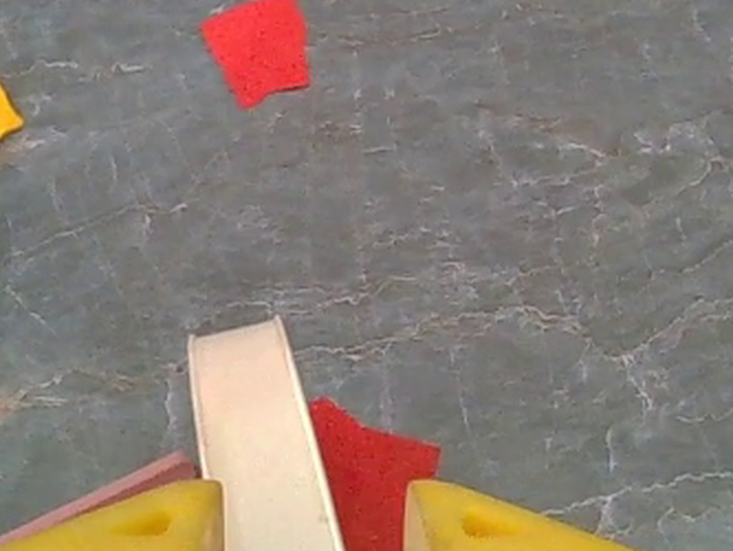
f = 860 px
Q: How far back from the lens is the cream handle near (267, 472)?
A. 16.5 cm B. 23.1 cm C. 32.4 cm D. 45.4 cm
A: A. 16.5 cm
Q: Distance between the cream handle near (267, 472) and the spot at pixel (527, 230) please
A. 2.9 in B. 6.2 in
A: B. 6.2 in
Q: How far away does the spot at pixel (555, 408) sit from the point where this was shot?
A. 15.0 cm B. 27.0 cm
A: B. 27.0 cm
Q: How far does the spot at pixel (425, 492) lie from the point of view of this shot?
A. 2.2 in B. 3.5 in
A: B. 3.5 in
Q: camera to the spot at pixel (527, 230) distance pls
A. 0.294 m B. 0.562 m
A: A. 0.294 m
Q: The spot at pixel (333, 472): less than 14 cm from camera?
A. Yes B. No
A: B. No
